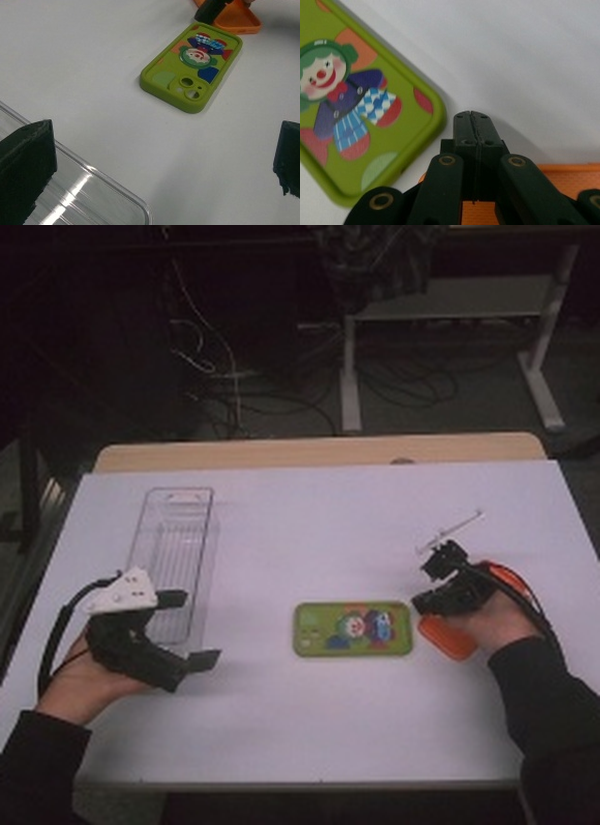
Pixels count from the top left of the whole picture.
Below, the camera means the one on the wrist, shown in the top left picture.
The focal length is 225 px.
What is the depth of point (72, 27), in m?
0.30
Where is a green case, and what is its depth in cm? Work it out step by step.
Pixel: (191, 66)
Opposite edges: (165, 48), (220, 81)
Apparent span = √((220 - 165)² + (81 - 48)²) = 64 px
Real span ≈ 7.5 cm
Depth = focal length × real span / apparent span = 225 × 7.5 / 64 = 26.4 cm
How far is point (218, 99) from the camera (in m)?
0.24
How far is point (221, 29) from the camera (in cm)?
32.3
